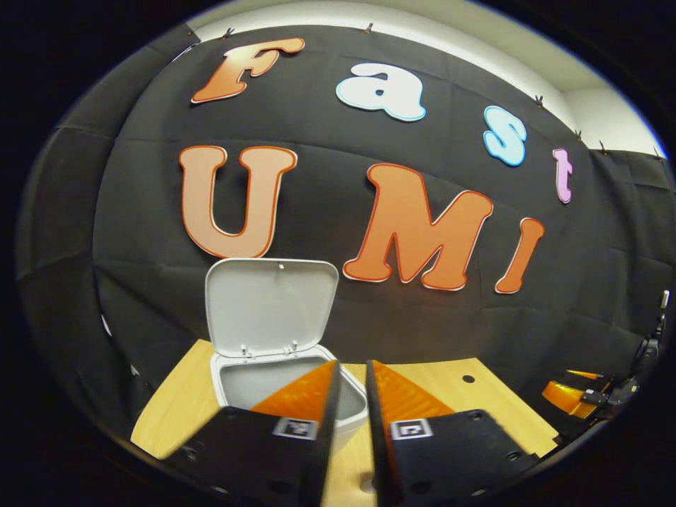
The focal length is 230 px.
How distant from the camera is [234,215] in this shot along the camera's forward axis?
481 millimetres

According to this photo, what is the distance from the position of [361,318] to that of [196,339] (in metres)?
0.616

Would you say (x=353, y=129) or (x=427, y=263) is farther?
(x=427, y=263)

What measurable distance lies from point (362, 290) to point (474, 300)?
1.327ft

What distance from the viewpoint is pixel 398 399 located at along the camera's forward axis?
0.087 metres

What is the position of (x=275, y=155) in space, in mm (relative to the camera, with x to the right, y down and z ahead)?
(-137, -239, 434)

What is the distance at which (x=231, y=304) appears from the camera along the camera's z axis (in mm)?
292

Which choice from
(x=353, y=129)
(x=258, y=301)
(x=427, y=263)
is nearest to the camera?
(x=258, y=301)

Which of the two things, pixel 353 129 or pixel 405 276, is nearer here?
pixel 353 129

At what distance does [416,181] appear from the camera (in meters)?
0.496

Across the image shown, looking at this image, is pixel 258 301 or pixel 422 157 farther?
pixel 422 157

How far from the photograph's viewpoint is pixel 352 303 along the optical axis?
59.6 cm

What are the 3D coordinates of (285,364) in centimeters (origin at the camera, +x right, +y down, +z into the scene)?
(-10.7, 24.7, 38.9)

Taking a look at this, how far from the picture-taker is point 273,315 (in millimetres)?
337

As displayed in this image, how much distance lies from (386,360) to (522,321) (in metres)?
0.647

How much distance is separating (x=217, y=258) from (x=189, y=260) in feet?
0.311

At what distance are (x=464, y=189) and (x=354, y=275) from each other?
0.400 meters

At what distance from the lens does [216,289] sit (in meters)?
0.270

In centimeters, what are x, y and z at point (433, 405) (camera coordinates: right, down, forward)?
(4.3, 8.0, 7.5)

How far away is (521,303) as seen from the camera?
0.679 meters

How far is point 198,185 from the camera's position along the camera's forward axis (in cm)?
44.6

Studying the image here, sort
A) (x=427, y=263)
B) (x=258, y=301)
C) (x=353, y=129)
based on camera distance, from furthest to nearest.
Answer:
(x=427, y=263), (x=353, y=129), (x=258, y=301)

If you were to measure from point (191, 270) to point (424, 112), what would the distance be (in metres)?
0.778
